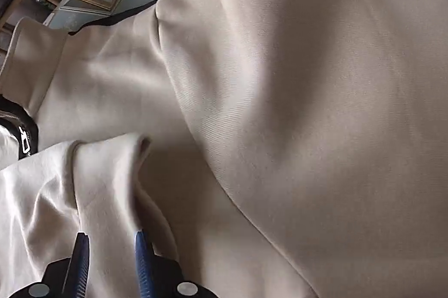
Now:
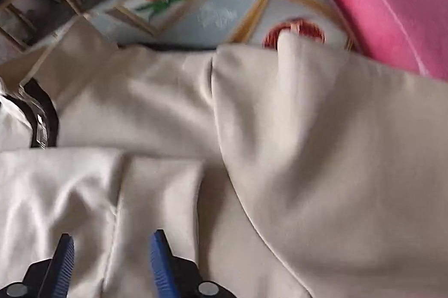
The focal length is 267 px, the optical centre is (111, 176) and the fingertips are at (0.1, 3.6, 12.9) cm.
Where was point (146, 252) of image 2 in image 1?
[130, 253]
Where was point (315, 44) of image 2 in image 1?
out of view
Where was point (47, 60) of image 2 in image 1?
[4, 71]
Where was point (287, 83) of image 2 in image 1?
out of view
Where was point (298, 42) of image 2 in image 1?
out of view
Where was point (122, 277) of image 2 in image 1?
[99, 282]
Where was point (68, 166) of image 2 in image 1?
[40, 171]
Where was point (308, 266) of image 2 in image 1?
[314, 248]
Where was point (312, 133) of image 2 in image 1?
[280, 50]
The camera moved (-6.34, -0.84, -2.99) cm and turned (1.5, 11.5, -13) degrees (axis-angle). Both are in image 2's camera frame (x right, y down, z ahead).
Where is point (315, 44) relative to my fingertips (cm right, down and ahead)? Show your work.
Match in image 1: out of view, so can't triangulate
Depth ~ 12.3 cm
Right of the camera ~ 13.8 cm
Down from the camera ~ -9.0 cm
Offset = (right, down, depth) - fingertips = (13.8, -9.0, 12.3) - (0.1, 3.6, 12.9) = (13.7, -12.6, -0.6) cm
Would the fingertips close on that exact spot? no
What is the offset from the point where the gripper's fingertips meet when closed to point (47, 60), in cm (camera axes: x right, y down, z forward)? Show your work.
Match in image 1: (4, 71)
Lens distortion: noticeable, but triangulation still works here
Corrected for the turn = (4, 71) rotated by (-1.5, -11.5, 13) degrees = (-33, 40)
Disparity in x = -33 - 47 = -80 px
Pixels from centre = -33 - 111 = -144 px
Depth = (focal length * move right - pixels from centre * move ahead) / disparity = (267 * (-6.34) - (-144) * (-2.99)) / (-80) = (-1692.78 - 430.56) / (-80) = -2123.34 / (-80) = 26.5 cm
Right of the camera ~ -7.0 cm
Down from the camera ~ -12.7 cm
Offset = (right, down, depth) - fingertips = (-7.0, -12.7, 26.5) - (0.1, 3.6, 12.9) = (-7.1, -16.3, 13.6) cm
Would the fingertips close on that exact spot? no
